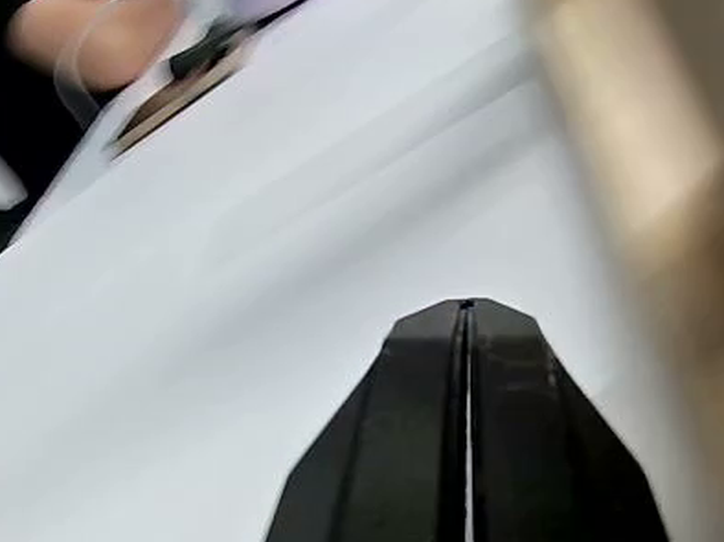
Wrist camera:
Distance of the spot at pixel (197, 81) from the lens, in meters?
0.500 m from the camera.
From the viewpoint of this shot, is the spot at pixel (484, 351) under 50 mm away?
no
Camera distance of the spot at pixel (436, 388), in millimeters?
Depth: 68 mm.
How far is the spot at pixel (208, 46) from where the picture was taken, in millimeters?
Close to 537 mm.
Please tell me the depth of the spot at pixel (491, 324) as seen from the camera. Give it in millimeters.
Its depth is about 80 mm.
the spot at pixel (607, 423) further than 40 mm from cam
yes
